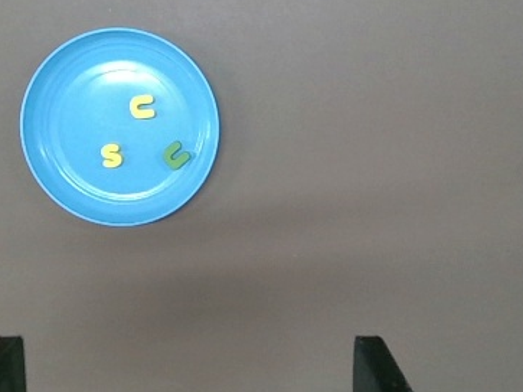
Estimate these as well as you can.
[INFO] the blue plate located at x=121, y=113 sideways correction: left: 10 centimetres
[INFO] wrist image vertical delta from the gripper axis to the blue plate located at x=121, y=113: up: 5 centimetres
[INFO] the blue plate located at x=121, y=113 approach depth from the jaw tips: 41 centimetres
